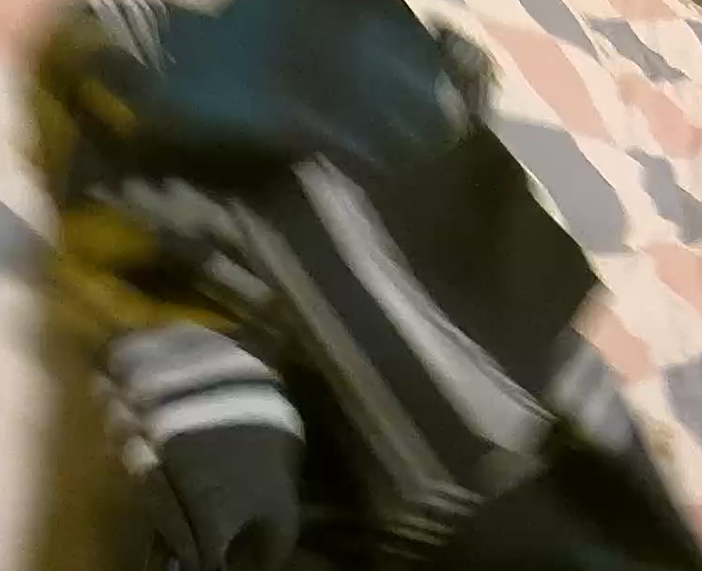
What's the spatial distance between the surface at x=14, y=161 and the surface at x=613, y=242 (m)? About 0.525 metres.
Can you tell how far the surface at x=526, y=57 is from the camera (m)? About 0.658 metres.
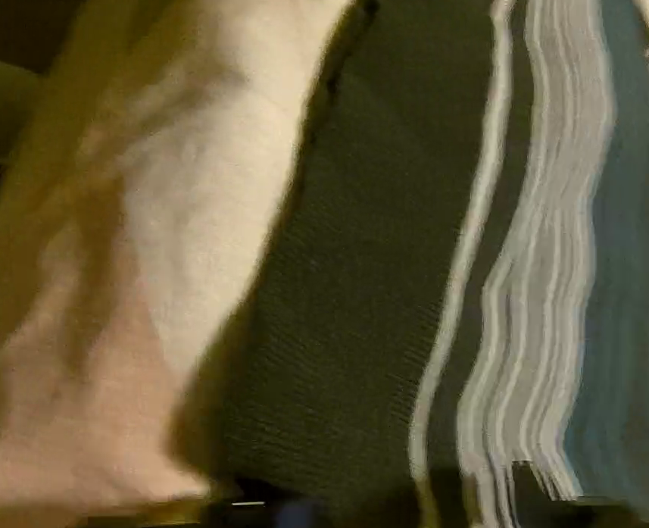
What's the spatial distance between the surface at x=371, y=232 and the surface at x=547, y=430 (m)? About 0.102 metres.
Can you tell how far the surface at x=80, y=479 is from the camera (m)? About 0.107 metres.
